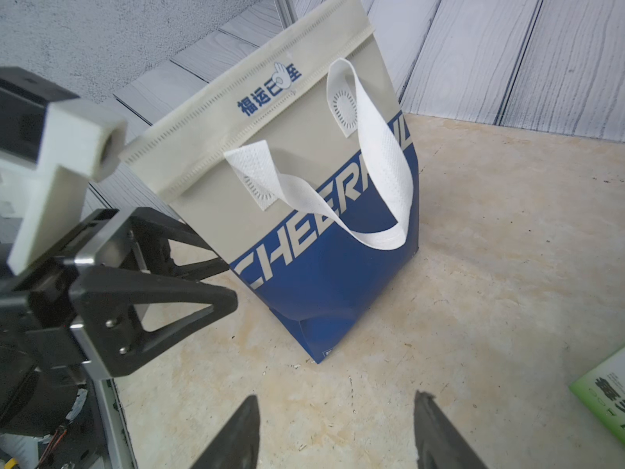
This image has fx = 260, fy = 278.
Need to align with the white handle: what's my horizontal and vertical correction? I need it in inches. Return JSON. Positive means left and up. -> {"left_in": 1.8, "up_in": 1.8}
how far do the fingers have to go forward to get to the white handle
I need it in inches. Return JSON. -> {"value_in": 4.2}
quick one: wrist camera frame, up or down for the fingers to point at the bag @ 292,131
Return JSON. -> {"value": "up"}
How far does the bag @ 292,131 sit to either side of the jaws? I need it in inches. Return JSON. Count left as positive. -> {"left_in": 1.3}
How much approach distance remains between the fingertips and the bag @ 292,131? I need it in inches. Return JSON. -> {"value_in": 5.3}
